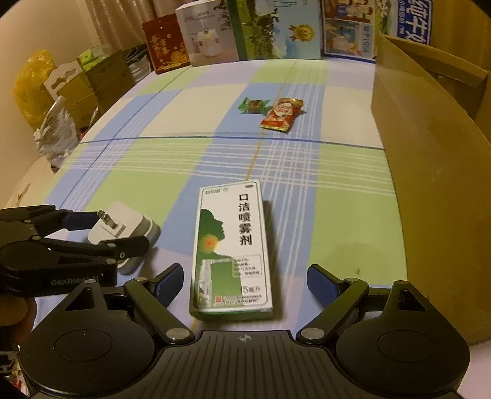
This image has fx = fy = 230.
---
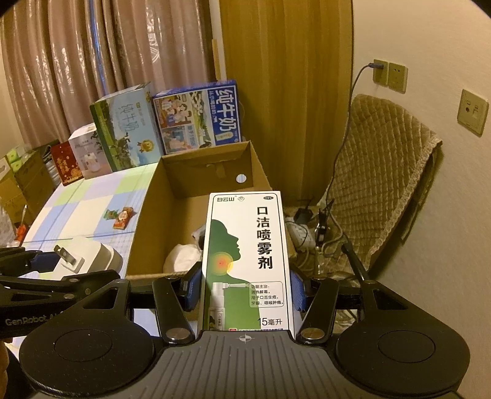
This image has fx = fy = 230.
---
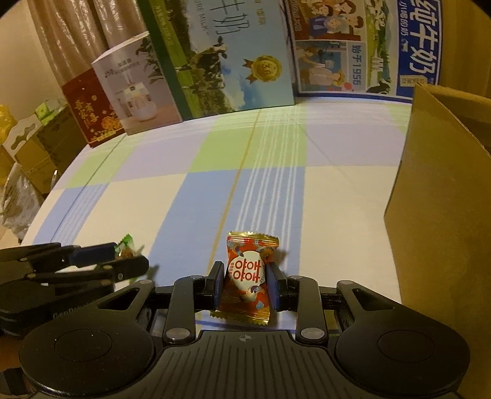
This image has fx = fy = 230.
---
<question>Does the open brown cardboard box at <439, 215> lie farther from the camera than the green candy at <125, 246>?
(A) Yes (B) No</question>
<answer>(B)</answer>
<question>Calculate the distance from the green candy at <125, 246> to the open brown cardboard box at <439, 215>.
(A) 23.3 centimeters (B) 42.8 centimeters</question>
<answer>(A)</answer>
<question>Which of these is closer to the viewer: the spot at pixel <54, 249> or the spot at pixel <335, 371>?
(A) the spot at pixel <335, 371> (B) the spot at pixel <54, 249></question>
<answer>(A)</answer>
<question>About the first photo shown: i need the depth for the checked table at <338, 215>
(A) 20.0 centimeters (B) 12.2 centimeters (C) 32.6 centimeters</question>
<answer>(A)</answer>
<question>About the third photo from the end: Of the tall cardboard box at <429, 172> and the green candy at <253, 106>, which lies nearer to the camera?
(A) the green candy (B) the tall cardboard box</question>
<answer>(B)</answer>
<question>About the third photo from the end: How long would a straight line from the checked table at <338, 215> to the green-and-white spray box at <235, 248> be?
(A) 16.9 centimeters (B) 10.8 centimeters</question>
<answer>(B)</answer>
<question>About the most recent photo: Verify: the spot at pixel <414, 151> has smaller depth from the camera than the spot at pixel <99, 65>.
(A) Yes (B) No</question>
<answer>(A)</answer>
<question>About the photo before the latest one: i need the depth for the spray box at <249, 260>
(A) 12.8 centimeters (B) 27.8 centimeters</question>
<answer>(A)</answer>
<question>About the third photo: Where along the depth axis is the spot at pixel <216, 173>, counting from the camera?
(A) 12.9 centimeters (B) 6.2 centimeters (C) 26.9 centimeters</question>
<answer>(C)</answer>
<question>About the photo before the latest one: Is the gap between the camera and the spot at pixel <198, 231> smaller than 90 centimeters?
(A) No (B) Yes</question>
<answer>(B)</answer>
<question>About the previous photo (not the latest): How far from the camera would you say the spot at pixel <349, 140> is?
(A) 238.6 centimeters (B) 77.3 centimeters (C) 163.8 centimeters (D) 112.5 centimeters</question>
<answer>(B)</answer>
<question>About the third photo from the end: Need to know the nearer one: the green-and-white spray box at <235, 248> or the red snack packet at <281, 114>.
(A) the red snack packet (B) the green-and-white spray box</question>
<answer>(B)</answer>
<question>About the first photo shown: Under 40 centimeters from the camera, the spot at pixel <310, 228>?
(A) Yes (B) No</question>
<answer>(A)</answer>
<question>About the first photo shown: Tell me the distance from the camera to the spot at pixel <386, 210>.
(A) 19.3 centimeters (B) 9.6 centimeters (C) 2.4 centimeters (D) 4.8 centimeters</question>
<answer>(A)</answer>
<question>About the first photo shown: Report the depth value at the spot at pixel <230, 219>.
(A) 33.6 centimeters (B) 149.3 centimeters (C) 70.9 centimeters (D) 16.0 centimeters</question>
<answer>(D)</answer>
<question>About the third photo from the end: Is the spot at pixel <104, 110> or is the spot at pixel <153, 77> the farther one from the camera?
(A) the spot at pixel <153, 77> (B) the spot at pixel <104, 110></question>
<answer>(B)</answer>
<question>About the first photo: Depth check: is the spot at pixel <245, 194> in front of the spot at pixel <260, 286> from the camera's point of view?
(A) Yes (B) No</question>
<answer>(B)</answer>
